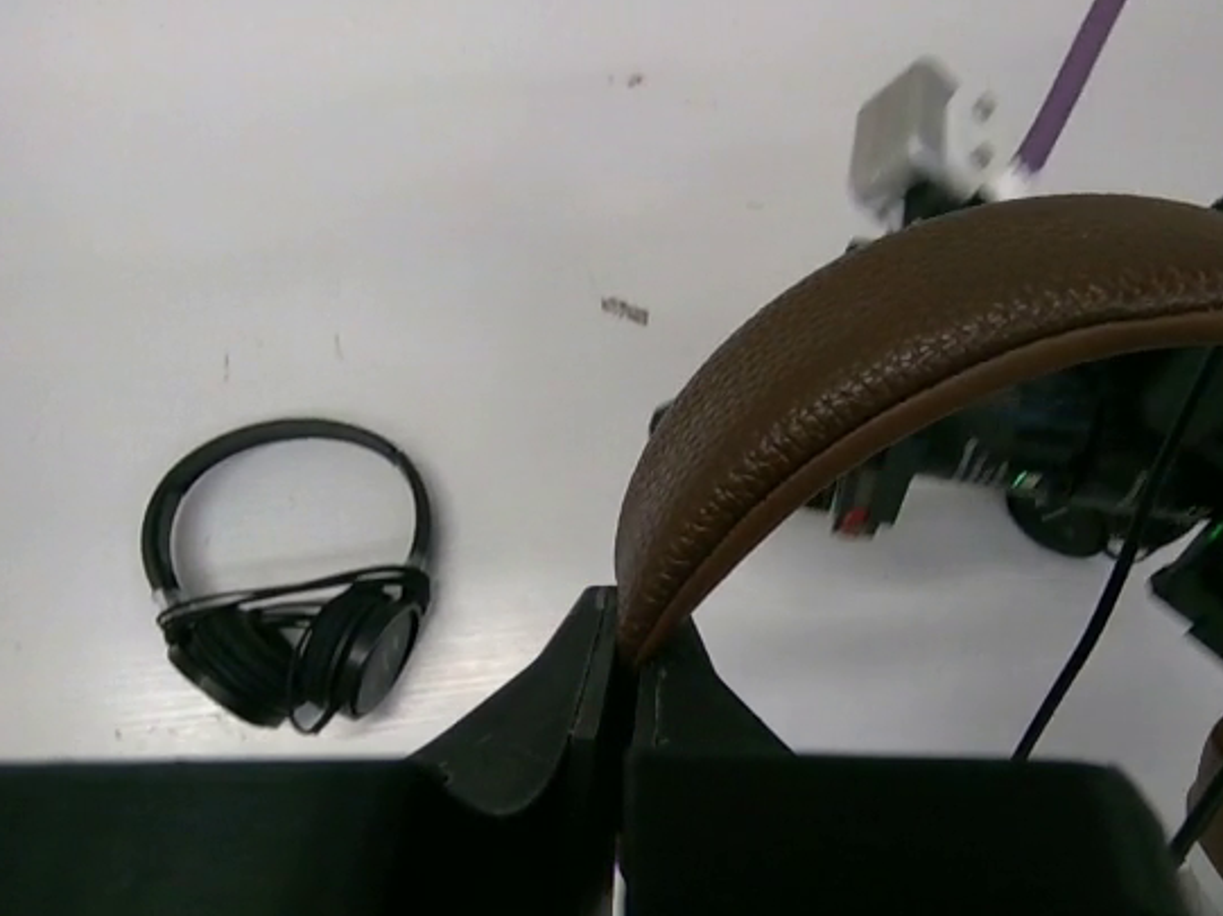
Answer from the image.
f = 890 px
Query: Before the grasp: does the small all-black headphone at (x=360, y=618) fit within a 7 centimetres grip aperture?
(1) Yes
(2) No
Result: 2
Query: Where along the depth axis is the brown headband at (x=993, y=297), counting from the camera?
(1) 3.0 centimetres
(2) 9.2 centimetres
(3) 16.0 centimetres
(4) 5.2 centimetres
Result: 2
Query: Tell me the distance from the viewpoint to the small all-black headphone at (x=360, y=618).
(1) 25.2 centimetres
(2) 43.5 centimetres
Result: 2
